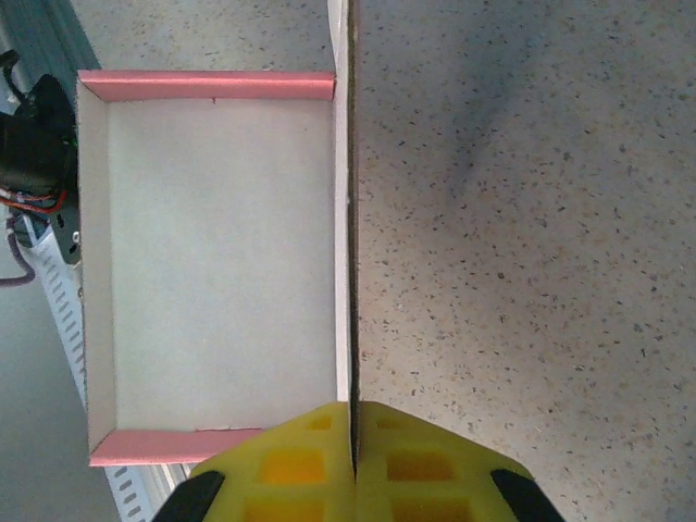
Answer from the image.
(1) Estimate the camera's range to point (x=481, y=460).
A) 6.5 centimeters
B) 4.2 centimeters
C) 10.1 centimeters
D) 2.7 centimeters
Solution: A)
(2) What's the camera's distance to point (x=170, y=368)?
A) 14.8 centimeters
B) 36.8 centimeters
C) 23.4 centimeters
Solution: C)
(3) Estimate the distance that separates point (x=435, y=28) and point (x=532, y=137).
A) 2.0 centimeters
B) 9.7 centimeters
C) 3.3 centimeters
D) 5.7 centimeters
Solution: B)
